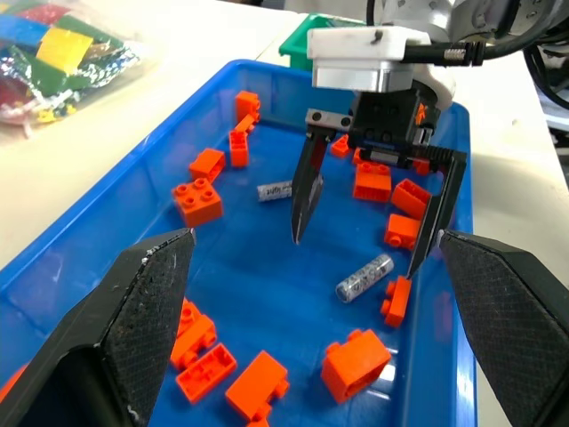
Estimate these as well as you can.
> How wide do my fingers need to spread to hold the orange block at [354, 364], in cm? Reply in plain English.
The physical width of the orange block at [354, 364] comes out to 3.9 cm.
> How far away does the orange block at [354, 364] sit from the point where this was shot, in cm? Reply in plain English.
The orange block at [354, 364] is at a depth of 18.1 cm.
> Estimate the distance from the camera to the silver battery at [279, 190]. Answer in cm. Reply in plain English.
In this image, the depth of the silver battery at [279, 190] is roughly 29.5 cm.
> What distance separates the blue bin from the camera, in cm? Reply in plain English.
The depth at the blue bin is 24.2 cm.
